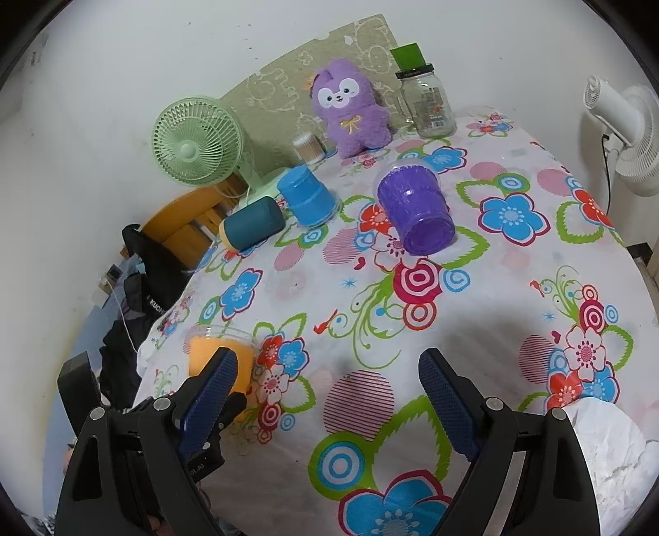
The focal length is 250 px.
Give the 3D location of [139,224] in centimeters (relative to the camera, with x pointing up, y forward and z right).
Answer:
(26.8, 90.9, -86.9)

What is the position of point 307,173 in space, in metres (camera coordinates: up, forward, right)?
(0.150, 0.328, -0.027)

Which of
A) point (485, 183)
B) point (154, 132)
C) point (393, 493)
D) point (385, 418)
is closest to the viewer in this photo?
point (393, 493)

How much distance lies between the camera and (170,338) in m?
0.398

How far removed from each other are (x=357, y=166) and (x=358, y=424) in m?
0.431

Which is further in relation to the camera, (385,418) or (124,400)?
(124,400)

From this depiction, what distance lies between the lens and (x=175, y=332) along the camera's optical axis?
40.2 cm

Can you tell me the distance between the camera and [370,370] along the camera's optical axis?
0.193 m

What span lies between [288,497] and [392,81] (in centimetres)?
70.2

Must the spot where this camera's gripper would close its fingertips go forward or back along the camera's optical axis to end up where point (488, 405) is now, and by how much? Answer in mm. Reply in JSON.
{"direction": "back", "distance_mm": 63}

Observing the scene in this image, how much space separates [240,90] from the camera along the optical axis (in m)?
0.481

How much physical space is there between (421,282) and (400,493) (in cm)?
17.7

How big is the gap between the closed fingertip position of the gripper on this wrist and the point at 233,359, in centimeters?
4.9

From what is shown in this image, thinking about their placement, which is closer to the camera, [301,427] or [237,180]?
[301,427]

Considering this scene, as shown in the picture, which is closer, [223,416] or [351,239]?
[223,416]

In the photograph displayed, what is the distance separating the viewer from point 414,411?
155mm

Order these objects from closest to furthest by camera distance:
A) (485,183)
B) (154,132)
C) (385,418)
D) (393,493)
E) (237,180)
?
(393,493), (385,418), (485,183), (154,132), (237,180)

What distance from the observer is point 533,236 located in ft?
0.596

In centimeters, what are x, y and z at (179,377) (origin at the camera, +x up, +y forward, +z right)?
(-14.2, 31.4, -22.1)

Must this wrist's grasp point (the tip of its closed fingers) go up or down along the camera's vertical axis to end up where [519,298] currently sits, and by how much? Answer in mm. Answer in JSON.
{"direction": "up", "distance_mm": 24}

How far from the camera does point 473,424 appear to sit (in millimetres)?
62

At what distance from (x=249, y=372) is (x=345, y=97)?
0.503 m

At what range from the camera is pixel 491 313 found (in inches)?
6.61

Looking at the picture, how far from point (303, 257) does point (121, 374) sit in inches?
42.10

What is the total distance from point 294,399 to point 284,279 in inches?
6.43

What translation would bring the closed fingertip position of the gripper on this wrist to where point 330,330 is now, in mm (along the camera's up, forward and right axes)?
(-9, 111, 2)

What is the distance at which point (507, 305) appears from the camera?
16.4cm
